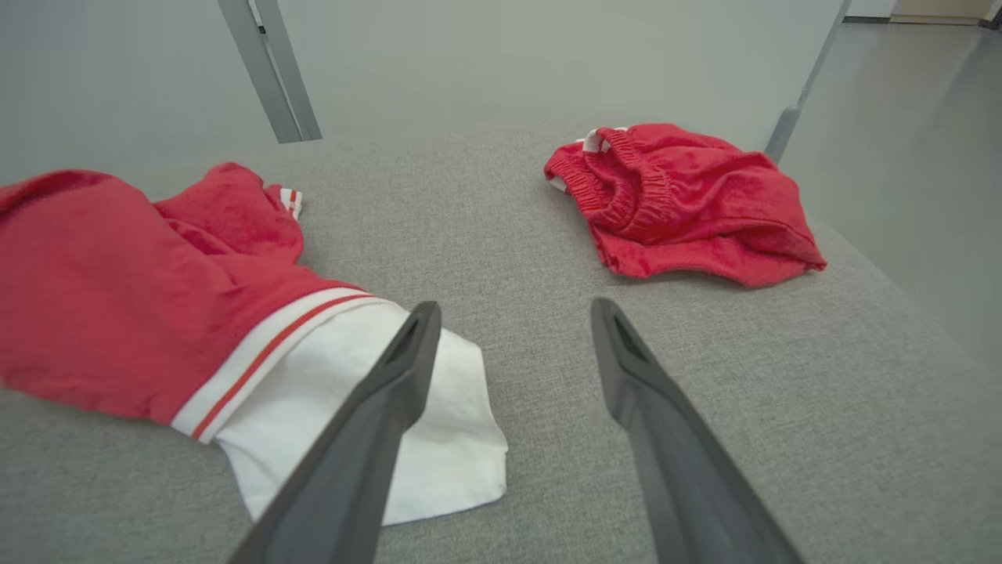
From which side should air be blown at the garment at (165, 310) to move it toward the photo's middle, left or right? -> left
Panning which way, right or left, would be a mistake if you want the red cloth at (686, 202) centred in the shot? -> left
